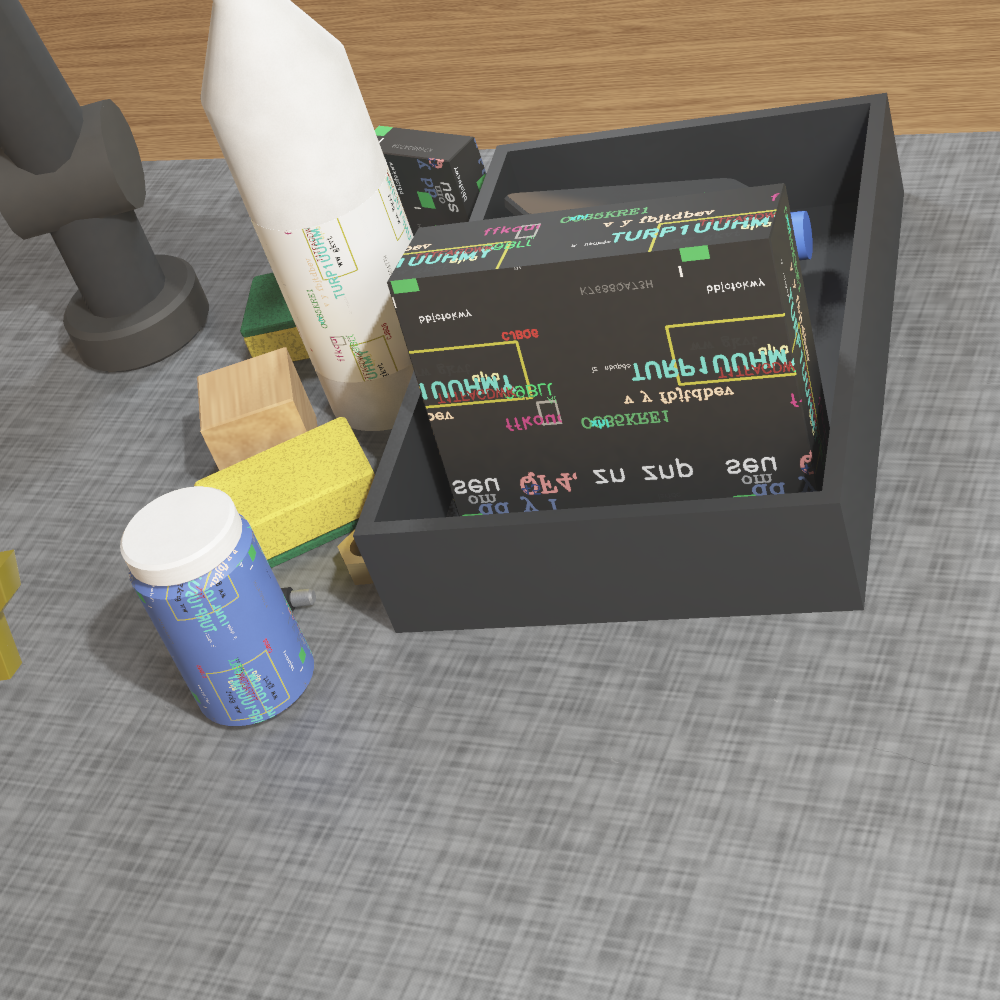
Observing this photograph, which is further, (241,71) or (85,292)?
(85,292)

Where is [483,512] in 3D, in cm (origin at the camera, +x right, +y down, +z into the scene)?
(-0.9, 0.7, 111.6)

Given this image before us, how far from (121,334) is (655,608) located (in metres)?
0.495

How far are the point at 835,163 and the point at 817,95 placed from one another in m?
1.583

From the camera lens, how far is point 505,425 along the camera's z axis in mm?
1077

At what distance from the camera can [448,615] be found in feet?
3.509

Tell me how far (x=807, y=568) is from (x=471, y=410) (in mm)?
210

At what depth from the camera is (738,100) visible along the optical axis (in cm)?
283.0

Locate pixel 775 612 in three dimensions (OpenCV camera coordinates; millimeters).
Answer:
(143, 58, 1016)

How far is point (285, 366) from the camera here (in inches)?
47.64

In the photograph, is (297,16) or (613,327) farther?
(297,16)

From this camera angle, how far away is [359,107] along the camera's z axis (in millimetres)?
1126

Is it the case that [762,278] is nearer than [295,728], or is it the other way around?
[762,278]

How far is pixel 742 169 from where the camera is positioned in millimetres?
1274

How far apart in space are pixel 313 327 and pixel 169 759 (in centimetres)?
28.6

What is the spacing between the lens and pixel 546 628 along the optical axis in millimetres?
1057

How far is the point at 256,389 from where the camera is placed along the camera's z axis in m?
1.200
